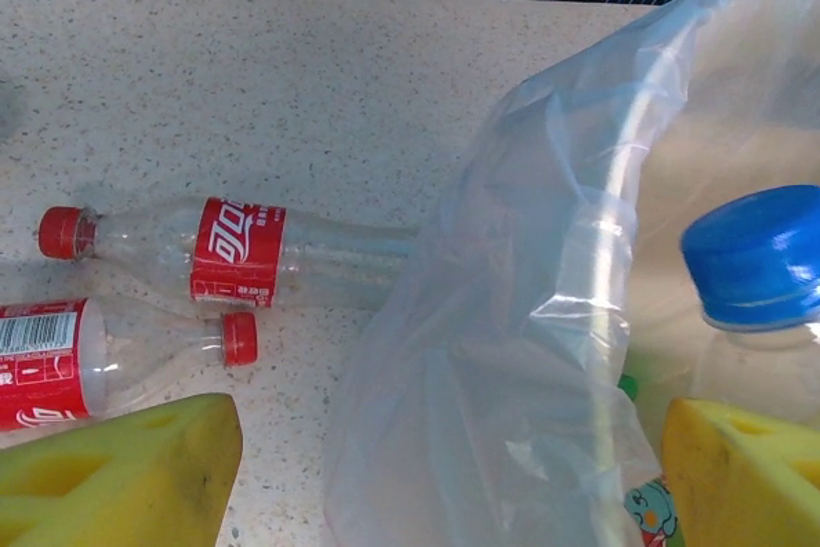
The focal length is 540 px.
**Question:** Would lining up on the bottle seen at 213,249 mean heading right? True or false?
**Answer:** false

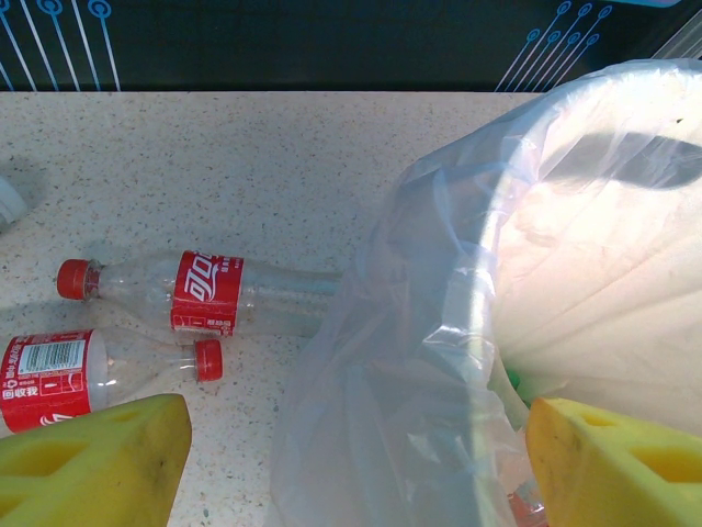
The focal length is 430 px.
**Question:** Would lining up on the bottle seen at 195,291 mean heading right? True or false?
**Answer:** false

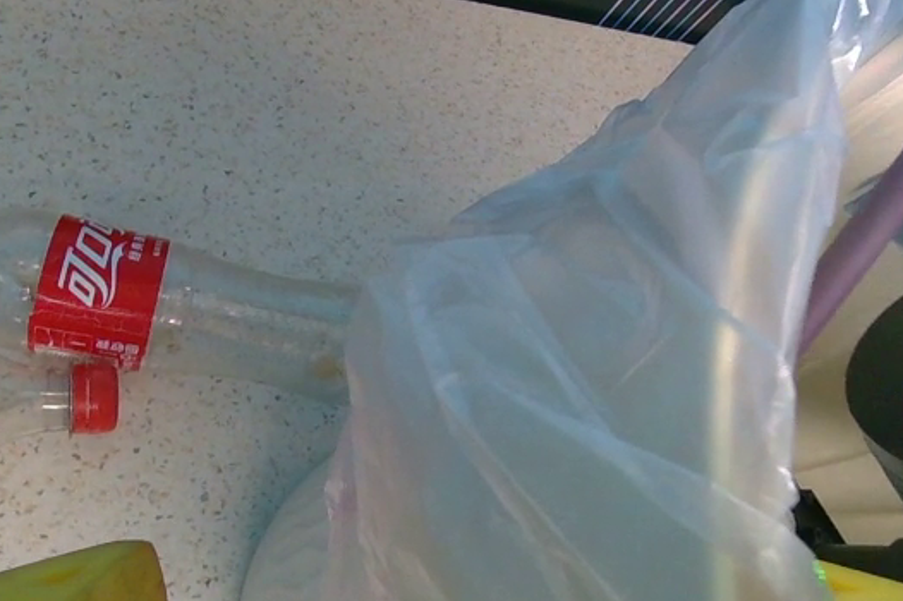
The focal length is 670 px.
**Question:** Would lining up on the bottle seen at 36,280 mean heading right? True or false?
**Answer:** false

